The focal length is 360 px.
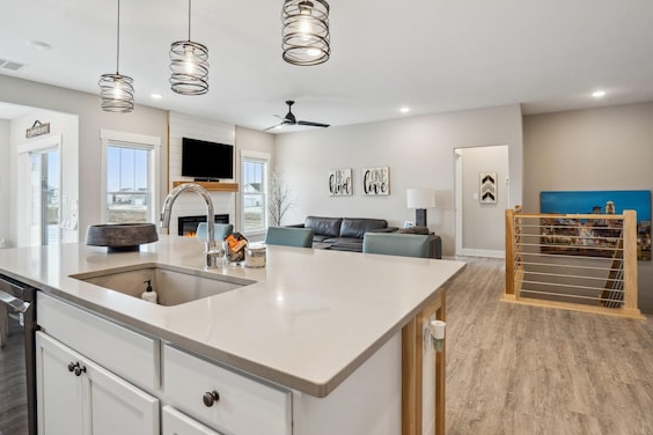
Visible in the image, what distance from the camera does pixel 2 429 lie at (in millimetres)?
1801

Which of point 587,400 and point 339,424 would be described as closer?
point 339,424

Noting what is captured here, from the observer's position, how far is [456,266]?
175 cm

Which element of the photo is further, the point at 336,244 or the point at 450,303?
the point at 336,244

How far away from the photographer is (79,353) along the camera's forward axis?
50.2 inches

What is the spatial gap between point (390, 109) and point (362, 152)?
1.33 m

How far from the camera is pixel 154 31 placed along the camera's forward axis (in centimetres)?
318

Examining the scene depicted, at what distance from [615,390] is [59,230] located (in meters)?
6.52

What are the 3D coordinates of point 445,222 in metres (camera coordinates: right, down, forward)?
(2.10, 0.09, 6.48)

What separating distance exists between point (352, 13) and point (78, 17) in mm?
2277

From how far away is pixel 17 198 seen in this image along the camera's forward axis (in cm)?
651

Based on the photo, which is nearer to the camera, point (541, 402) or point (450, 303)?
point (541, 402)

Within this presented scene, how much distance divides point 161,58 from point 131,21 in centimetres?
81

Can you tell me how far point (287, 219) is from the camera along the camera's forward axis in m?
8.29

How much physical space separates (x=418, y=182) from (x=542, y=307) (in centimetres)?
321

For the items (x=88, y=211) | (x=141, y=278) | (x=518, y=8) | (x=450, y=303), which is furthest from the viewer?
(x=88, y=211)

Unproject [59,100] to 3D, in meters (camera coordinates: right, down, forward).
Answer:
(-3.56, -1.57, 4.72)

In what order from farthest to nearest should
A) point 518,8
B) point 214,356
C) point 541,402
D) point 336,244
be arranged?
point 336,244
point 518,8
point 541,402
point 214,356

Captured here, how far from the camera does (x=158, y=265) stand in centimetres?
183

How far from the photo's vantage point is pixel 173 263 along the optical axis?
5.93 feet

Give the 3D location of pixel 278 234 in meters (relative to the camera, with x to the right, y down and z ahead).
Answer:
(-0.37, 0.13, 2.77)

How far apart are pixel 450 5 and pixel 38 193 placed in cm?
685

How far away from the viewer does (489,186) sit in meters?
7.46
